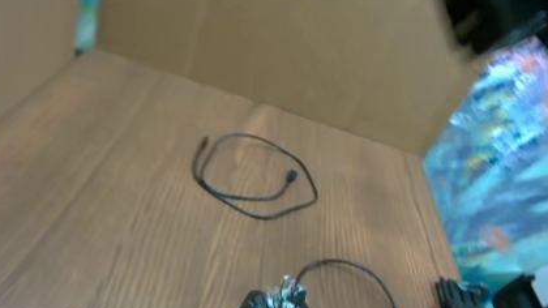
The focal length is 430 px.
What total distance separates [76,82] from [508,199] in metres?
1.068

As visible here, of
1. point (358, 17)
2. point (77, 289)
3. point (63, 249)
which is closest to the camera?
point (77, 289)

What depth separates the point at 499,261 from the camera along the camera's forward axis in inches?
48.73

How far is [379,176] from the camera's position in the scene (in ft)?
2.955

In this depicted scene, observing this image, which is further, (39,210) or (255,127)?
(255,127)

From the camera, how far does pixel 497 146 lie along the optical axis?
1014 millimetres

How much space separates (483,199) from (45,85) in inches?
41.60

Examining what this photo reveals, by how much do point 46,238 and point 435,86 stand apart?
80.1 centimetres

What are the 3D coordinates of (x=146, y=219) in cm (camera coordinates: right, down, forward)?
(-18.2, 9.5, 60.9)

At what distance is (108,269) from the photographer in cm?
52.7

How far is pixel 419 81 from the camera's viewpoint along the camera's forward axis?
0.931 m

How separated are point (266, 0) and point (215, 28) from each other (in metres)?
0.123

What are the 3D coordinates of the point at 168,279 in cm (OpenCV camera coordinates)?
(-13.5, 16.2, 54.4)

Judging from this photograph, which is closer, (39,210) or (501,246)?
(39,210)

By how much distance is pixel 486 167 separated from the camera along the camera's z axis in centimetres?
105.2

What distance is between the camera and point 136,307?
1.638ft

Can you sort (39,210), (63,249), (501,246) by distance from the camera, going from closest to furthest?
(63,249) → (39,210) → (501,246)

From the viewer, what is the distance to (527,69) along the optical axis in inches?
35.52

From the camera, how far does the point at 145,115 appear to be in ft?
2.644

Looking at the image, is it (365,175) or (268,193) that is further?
(365,175)

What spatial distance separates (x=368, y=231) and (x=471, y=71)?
1.434ft

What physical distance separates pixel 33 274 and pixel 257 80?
0.609m

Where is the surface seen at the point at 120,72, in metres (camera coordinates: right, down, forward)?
(-0.323, -0.171, 0.901)
